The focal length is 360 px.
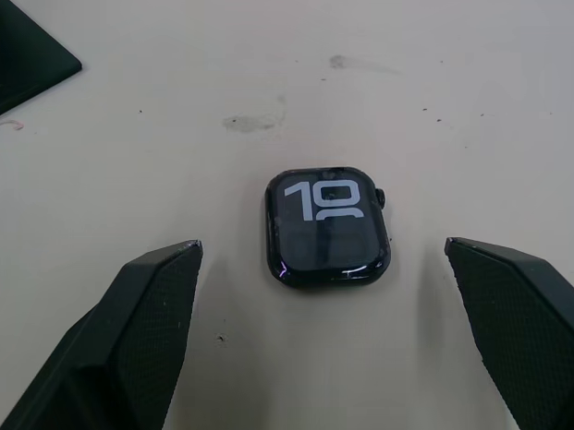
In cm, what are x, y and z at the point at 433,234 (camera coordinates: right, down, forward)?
(4.7, 0.6, 11.6)

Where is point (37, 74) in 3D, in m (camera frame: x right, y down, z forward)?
(-0.106, -0.060, 0.152)

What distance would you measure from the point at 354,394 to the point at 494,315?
0.04m

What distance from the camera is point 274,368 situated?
0.10m

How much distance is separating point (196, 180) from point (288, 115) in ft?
0.15

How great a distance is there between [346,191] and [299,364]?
0.05 metres

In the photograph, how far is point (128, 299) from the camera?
0.06 meters

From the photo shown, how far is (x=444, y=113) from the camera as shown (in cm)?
14.5

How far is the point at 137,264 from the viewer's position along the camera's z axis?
0.239 feet

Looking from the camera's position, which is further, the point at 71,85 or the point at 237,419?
the point at 71,85

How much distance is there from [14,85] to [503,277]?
0.19 metres

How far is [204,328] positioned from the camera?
0.10 metres

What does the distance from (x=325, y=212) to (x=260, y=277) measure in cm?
2.8

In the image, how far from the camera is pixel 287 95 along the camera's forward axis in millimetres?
152

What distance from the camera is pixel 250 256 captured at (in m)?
0.11

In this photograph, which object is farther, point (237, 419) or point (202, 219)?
point (202, 219)

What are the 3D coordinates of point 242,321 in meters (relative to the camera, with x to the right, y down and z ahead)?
(-0.013, 0.030, 0.103)

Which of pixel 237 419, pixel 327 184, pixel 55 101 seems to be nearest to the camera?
pixel 237 419

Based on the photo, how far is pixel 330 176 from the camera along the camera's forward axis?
0.376 ft

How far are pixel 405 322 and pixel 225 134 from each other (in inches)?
3.64

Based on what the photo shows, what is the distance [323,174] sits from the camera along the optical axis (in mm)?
115

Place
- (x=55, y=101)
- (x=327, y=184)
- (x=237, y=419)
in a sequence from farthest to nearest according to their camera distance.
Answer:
(x=55, y=101)
(x=327, y=184)
(x=237, y=419)
